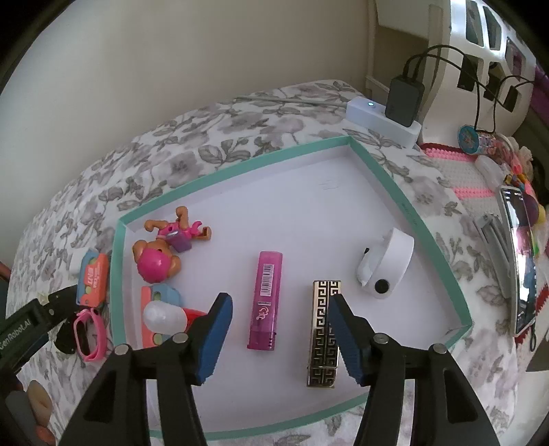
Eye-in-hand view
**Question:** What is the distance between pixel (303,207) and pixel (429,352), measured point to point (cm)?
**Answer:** 16.9 centimeters.

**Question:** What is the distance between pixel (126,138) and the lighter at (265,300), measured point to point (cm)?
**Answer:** 53.8 centimeters.

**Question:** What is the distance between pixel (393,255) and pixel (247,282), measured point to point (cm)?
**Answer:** 11.9 centimeters.

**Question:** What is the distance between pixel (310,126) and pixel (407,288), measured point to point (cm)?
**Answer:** 25.2 centimeters.

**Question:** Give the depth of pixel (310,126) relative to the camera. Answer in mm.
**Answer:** 277 millimeters.

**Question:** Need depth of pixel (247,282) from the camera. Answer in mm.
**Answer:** 179 millimeters.

